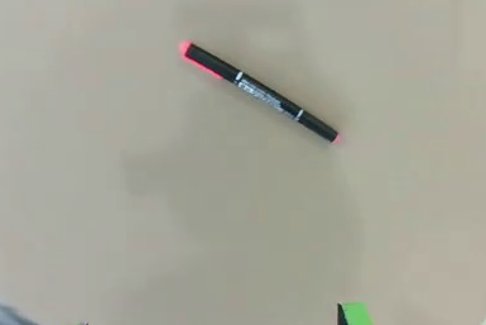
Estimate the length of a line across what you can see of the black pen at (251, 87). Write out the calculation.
True span: about 13.4 cm
Edge pixels: (181, 46), (339, 138)
Span in pixels = sqrt((339 - 181)^2 + (138 - 46)^2) = 183 px
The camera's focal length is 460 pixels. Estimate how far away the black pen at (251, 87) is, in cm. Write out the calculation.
Distance from the camera = focal length * true span / span in pixels = 460 * 13.4 / 183 = 33.7 cm
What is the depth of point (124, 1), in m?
0.32
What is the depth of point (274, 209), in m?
0.36
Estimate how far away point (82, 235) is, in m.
0.39
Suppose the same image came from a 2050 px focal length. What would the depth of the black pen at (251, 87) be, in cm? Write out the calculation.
Distance from the camera = focal length * true span / span in pixels = 2050 * 13.4 / 183 = 150.1 cm
